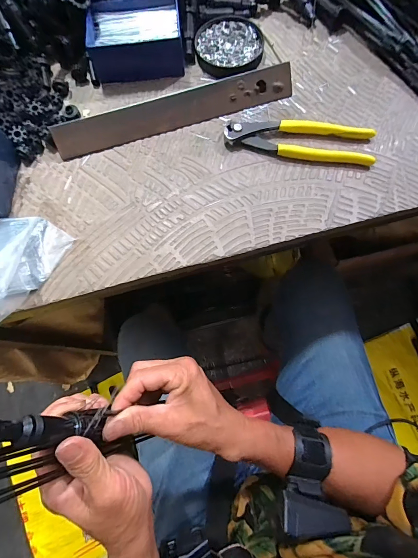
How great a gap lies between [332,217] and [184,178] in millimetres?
169

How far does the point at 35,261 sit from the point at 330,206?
319 millimetres

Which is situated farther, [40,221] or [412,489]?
[40,221]

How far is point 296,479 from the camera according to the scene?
0.283m

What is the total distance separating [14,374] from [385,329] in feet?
4.156

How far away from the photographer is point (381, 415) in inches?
18.25

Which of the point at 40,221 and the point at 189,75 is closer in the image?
the point at 40,221

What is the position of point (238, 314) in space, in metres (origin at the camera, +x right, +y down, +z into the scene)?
(0.104, 0.127, 1.099)

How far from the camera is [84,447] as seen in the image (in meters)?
0.211

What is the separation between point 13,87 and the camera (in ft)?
1.181

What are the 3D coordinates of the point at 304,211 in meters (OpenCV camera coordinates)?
(0.103, -0.073, 0.333)

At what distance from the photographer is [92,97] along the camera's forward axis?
1.285 ft

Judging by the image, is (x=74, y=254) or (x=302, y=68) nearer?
(x=74, y=254)

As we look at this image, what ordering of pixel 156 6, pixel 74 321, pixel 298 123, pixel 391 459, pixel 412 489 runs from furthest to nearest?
pixel 74 321 → pixel 156 6 → pixel 298 123 → pixel 391 459 → pixel 412 489

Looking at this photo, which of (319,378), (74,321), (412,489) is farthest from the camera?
(74,321)

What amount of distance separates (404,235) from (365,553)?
96.5 centimetres

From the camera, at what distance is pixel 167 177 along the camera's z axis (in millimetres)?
353

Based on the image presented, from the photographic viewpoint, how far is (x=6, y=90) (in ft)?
1.169

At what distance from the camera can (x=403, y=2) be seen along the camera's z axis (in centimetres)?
38.2

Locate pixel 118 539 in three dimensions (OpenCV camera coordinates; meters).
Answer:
(-0.066, 0.189, 0.223)

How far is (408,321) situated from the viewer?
117.6 centimetres

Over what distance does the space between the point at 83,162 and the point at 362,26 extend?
38.9cm

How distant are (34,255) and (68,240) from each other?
0.037 meters
